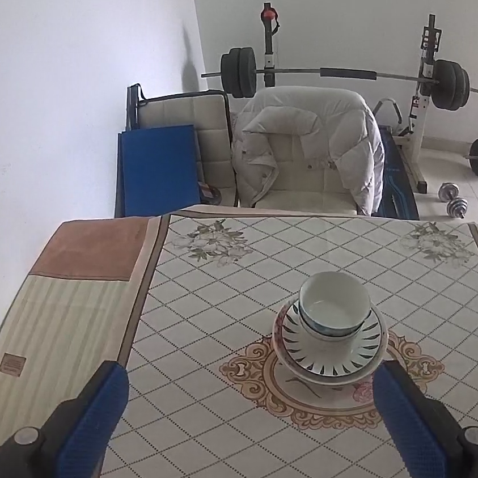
When swapping the barbell at <449, 89> and the white jacket at <335, 126>, which object travels toward the right of the frame: the white jacket at <335, 126> or the barbell at <449, 89>?
The white jacket.
The barbell at <449, 89> would vanish from the frame earliest under a pan in which direction, right or left?
Left.
In a per-half count of items, which half's total, left or right, does the white bowl at <335, 305> not add to?
Left.
